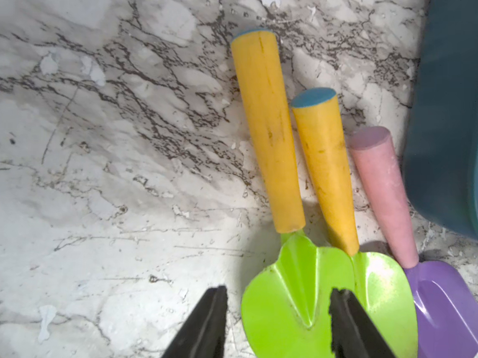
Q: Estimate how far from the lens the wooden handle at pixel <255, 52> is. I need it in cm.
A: approximately 14.4cm
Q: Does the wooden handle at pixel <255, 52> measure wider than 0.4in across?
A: yes
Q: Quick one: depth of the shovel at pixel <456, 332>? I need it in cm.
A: approximately 21.5cm
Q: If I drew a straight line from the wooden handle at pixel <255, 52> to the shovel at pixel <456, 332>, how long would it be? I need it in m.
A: approximately 0.243m
